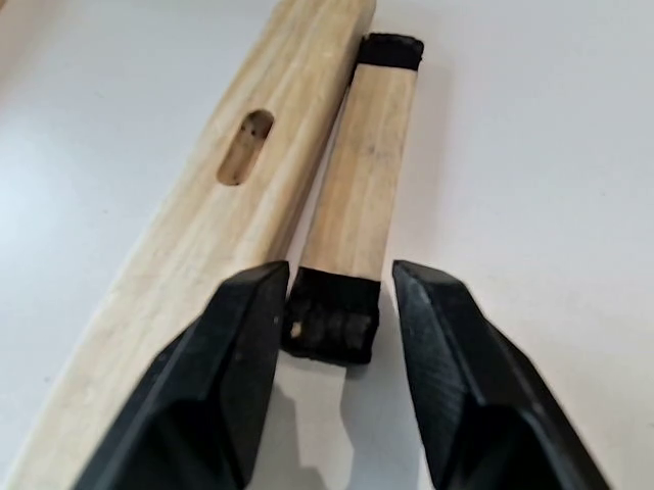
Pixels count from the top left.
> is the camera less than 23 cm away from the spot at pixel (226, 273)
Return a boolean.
True
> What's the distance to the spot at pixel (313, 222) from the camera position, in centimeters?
11.1 cm.
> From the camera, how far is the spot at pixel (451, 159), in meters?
Somewhere near 0.129 m.
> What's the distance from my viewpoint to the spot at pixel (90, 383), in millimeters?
Close to 83 mm.
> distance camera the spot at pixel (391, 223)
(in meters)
The spot at pixel (391, 223) sits about 0.119 m away.
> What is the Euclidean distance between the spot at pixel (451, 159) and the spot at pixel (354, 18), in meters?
approx 0.072 m
